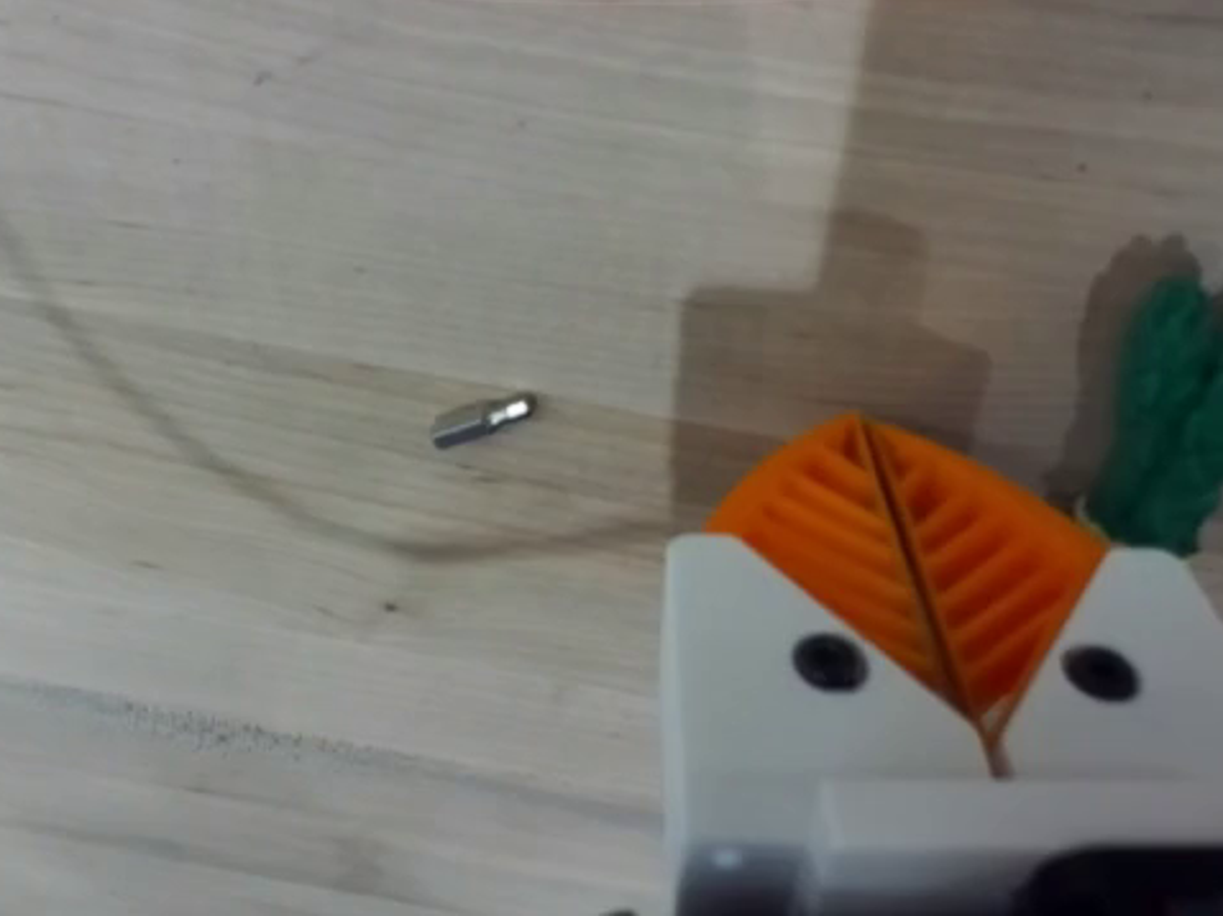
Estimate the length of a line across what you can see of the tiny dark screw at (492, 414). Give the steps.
True size: about 2.5 cm
Edges: (431, 435), (538, 399)
Size in the image = sqrt((538 - 431)^2 + (435 - 399)^2) = 113 px
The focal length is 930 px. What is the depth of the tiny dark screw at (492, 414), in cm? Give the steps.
Distance = focal length * true size / size in the image = 930 * 2.5 / 113 = 20.6 cm
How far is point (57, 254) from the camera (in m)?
0.192
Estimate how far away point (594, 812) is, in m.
0.277
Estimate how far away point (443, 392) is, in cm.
19.9
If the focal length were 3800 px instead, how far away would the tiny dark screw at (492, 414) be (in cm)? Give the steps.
Distance = focal length * true size / size in the image = 3800 * 2.5 / 113 = 84.1 cm
